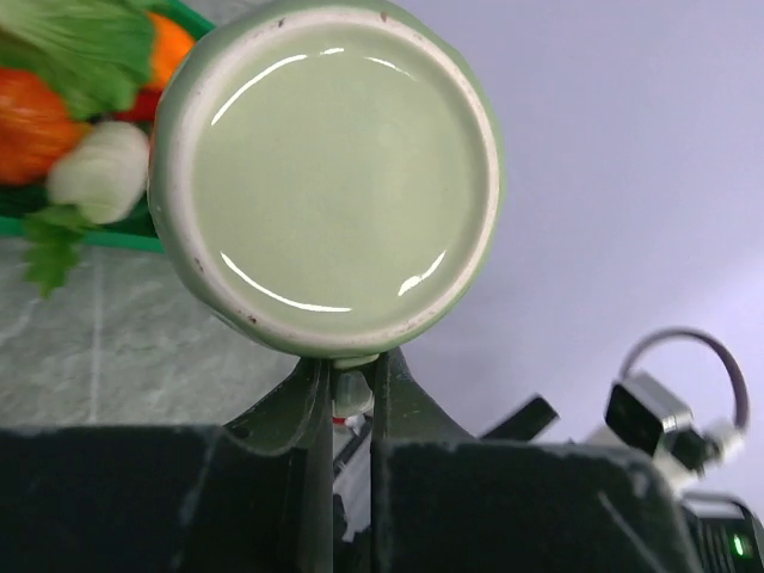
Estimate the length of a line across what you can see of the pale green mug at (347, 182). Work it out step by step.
Physical span ≈ 7.6 cm
Endpoints: (151, 182), (503, 182)
Apparent span = 503 − 151 = 352 px
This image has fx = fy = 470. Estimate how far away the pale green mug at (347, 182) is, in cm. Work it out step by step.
Depth = focal length × physical span / apparent span = 470 × 7.6 / 352 = 10.1 cm
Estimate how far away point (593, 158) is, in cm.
63.1
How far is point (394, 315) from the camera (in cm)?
10.5
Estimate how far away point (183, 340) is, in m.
0.496
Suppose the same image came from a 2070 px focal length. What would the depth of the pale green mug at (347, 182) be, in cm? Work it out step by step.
Depth = focal length × physical span / apparent span = 2070 × 7.6 / 352 = 44.7 cm
